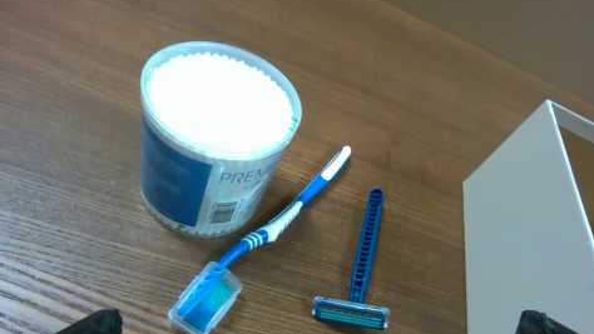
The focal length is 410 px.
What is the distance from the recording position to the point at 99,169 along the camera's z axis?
0.831 ft

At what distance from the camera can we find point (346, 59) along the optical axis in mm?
434

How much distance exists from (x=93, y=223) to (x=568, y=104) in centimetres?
61.3

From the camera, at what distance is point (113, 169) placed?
256 mm

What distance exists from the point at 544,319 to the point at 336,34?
16.55 inches

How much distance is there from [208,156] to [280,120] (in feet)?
0.150

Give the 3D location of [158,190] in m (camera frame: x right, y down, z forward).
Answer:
(-0.074, 0.013, 0.222)

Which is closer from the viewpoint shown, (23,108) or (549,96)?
(23,108)

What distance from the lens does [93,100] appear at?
287mm

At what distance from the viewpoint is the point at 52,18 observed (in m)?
0.328

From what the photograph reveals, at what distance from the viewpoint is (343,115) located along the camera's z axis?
0.368 m

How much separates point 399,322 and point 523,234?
98 millimetres

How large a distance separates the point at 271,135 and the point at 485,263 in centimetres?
18.0

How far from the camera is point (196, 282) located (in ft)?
0.700

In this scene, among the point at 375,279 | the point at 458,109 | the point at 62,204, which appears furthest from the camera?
the point at 458,109

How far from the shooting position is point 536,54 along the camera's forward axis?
1.875 feet

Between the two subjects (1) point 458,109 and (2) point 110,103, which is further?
(1) point 458,109

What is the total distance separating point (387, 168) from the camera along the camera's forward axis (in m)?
0.341

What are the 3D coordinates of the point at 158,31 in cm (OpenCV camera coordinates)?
(-11.8, -11.5, 36.0)

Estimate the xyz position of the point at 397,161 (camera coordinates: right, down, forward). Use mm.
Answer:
(88, -4, 350)

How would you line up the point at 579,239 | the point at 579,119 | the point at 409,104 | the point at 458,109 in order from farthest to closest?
the point at 458,109
the point at 409,104
the point at 579,119
the point at 579,239

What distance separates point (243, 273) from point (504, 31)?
52.1cm

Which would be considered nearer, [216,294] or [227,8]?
[216,294]
